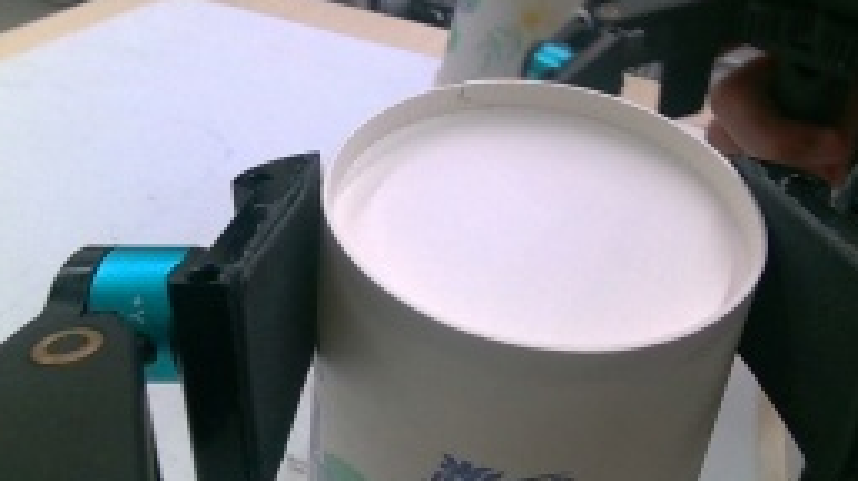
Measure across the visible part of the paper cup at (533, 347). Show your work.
Actual size ≈ 4.8 cm
Endpoints: (322, 334), (729, 360)
Size in pixels = √((729 - 322)² + (360 - 334)²) = 408 px
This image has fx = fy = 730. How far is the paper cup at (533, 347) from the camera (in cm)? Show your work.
Depth = focal length × actual size / size in pixels = 730 × 4.8 / 408 = 8.6 cm
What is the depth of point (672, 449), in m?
0.083
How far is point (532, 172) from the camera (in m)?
0.097
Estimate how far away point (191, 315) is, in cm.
7.4
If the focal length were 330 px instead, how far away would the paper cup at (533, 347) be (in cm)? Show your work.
Depth = focal length × actual size / size in pixels = 330 × 4.8 / 408 = 3.9 cm
